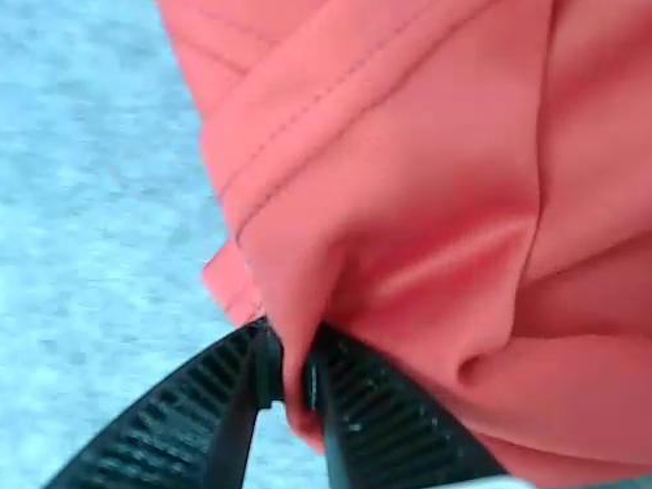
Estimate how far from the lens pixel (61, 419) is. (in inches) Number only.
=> 7.0
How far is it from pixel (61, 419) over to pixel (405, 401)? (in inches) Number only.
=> 4.9
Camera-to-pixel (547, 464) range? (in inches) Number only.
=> 6.3
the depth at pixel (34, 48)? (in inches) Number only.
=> 5.7
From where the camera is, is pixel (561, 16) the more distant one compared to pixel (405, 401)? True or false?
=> true
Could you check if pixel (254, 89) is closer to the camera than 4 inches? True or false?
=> false
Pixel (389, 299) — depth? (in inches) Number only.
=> 5.7
